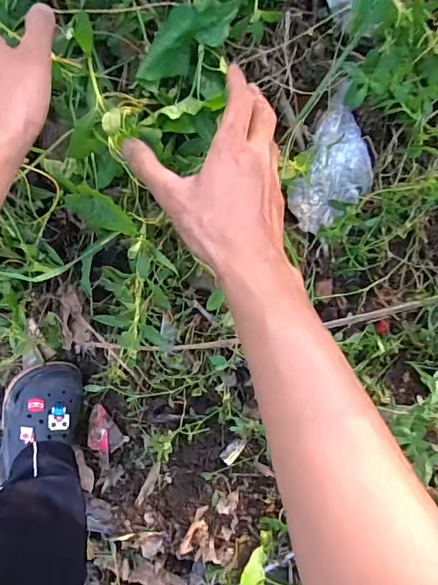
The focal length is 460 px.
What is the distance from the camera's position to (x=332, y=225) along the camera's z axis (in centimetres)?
58.6

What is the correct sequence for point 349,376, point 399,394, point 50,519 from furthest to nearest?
1. point 399,394
2. point 50,519
3. point 349,376

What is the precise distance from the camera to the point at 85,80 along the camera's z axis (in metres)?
0.459

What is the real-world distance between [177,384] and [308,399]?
44.4 cm

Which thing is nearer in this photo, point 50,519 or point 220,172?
point 220,172

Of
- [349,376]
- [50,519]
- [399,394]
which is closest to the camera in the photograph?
[349,376]

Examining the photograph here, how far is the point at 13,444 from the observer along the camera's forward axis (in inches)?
28.56

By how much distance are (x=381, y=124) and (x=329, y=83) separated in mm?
121

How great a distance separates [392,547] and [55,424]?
627mm

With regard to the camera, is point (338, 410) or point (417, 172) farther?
point (417, 172)

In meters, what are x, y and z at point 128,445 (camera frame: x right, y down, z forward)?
(-0.153, 0.260, 0.745)

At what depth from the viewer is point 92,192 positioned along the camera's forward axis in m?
0.433

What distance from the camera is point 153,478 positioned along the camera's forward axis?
29.56 inches

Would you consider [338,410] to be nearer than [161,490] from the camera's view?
Yes

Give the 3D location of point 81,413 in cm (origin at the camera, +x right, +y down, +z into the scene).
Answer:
(-24.2, 21.4, 77.6)

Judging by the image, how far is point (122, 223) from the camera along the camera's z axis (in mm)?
481

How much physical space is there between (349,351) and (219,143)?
40.7 centimetres

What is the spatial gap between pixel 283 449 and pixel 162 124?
0.337 m

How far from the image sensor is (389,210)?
613 mm

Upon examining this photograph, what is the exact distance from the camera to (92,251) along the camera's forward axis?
1.621 feet

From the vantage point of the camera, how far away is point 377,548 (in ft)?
0.670

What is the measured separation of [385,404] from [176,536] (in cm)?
43.1

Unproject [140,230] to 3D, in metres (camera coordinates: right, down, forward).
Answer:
(-0.087, -0.066, 0.500)
